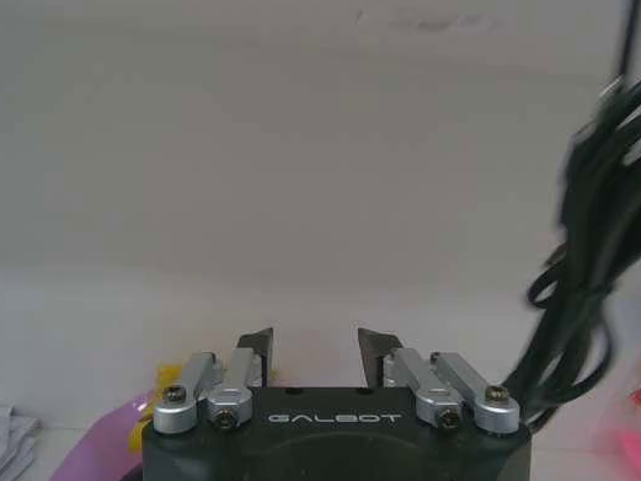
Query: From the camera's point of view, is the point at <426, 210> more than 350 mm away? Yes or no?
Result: Yes.
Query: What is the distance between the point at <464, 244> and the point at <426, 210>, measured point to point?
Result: Roughly 50 mm.
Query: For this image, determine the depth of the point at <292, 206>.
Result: Roughly 449 mm.
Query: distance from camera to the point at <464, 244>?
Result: Roughly 473 mm.
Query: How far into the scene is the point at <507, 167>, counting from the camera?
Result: Roughly 462 mm.
